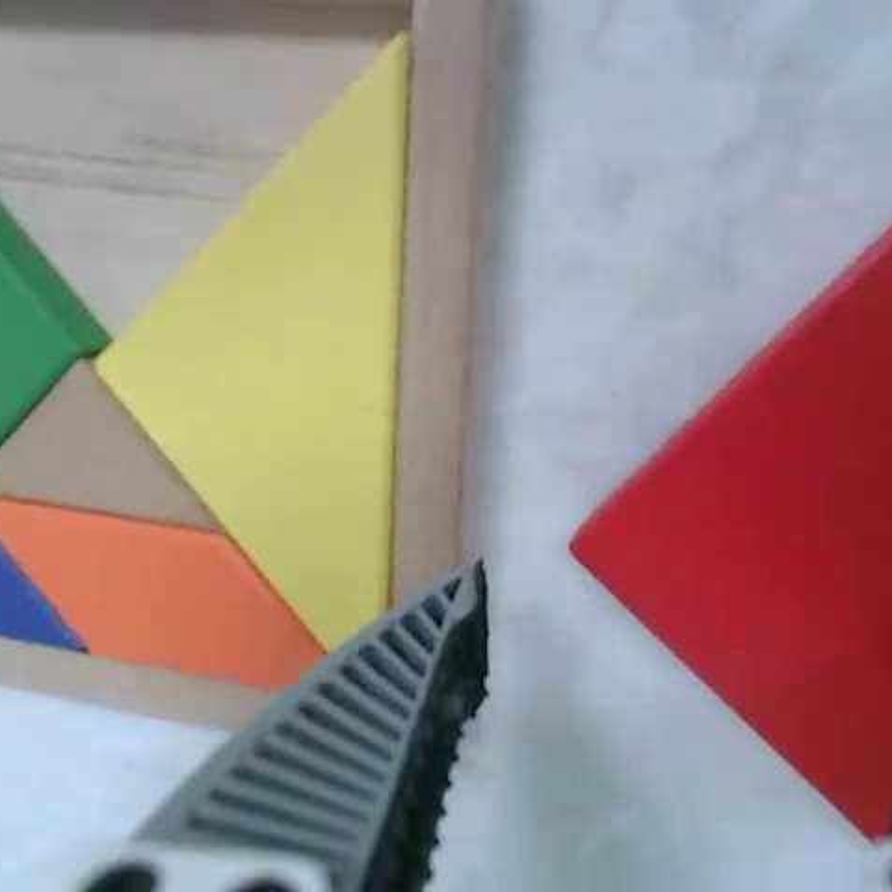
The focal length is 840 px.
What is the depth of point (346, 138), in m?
0.122
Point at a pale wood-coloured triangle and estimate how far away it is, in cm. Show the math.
Position in the image: (101, 448)
Opposite edges: (93, 509), (112, 392)
Span in the image = √((112 − 93)² + (509 − 392)²) = 119 px
Real span ≈ 2.1 cm
Depth = focal length × real span ÷ span in the image = 840 × 2.1 ÷ 119 = 14.8 cm
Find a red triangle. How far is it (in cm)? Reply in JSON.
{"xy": [816, 504], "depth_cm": 12.1}
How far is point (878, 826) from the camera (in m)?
0.129
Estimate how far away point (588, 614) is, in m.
0.135
